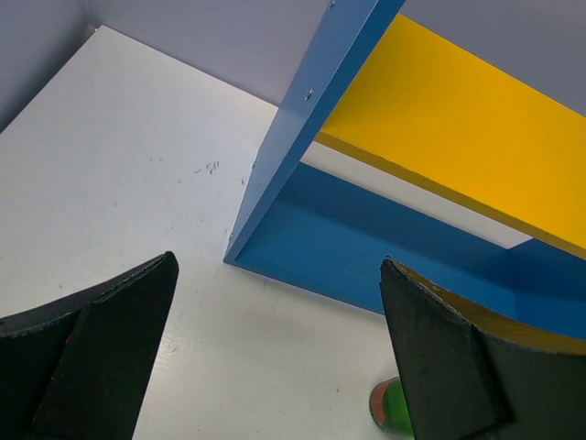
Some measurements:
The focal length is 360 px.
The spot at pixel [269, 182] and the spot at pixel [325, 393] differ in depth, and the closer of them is the spot at pixel [269, 182].
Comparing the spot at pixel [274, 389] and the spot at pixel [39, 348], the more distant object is the spot at pixel [274, 389].
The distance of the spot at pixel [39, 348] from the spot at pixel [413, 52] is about 36 centimeters.
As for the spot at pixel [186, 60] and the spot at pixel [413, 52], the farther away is the spot at pixel [186, 60].
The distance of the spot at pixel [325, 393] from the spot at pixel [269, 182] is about 29 centimeters.
